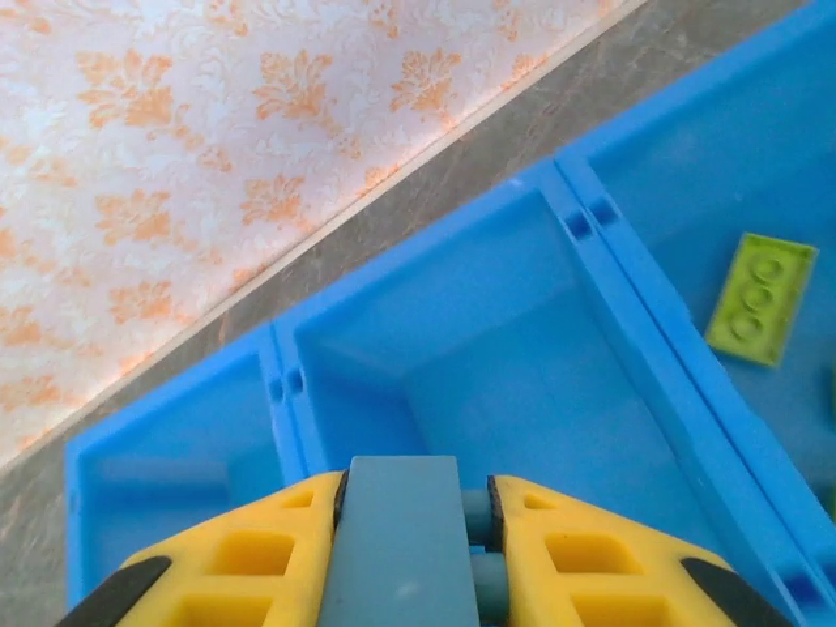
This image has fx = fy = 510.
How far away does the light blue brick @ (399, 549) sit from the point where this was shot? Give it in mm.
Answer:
Close to 70 millimetres.
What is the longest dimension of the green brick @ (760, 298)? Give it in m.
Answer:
0.065 metres end to end.
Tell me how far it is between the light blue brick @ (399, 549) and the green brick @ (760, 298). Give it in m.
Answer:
approx 0.258 metres
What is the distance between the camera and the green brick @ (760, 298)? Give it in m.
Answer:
Roughly 0.256 metres from the viewpoint.
